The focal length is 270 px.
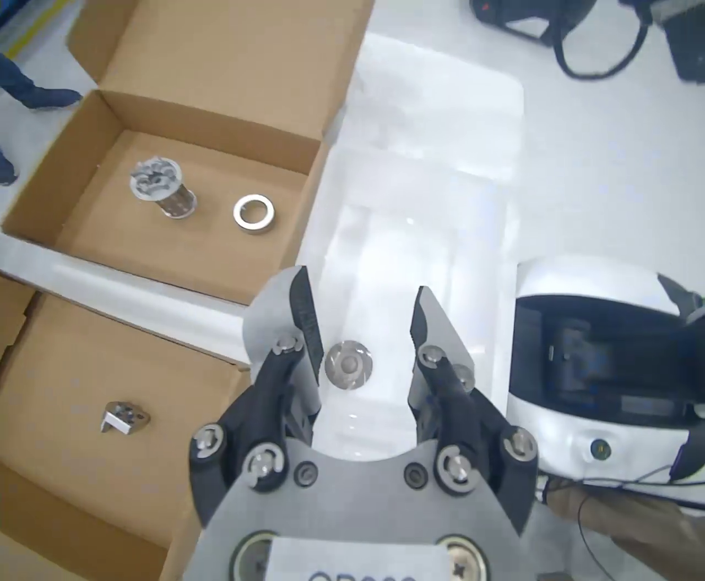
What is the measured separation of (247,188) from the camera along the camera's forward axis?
1.162 feet

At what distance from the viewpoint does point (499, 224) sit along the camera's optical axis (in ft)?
1.21

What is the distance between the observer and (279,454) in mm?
62

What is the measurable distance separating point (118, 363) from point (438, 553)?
370 millimetres

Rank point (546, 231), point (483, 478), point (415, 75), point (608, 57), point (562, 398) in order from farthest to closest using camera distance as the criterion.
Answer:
point (608, 57), point (546, 231), point (562, 398), point (415, 75), point (483, 478)

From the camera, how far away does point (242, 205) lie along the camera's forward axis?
0.34 m

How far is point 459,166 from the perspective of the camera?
1.281ft

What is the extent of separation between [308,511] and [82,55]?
0.51m

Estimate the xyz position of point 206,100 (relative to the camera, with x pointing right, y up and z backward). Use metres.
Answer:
(-0.173, 0.231, -0.304)

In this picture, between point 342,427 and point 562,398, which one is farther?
point 562,398

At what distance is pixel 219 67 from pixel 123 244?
25.0cm

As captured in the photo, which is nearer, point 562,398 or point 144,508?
point 144,508

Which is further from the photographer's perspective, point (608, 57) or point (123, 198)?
point (608, 57)

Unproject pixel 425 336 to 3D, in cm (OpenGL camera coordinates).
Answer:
(3.0, -1.7, -10.3)

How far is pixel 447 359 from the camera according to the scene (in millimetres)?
91

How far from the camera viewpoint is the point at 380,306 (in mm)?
334

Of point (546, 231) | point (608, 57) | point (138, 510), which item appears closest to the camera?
point (138, 510)

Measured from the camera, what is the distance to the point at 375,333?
1.071ft

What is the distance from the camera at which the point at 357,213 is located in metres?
0.36

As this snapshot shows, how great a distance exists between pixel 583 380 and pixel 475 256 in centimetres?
57.7

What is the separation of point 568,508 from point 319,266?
3.378 ft

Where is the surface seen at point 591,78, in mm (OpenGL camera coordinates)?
(1390, 1231, -1346)

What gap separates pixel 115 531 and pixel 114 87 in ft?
1.65
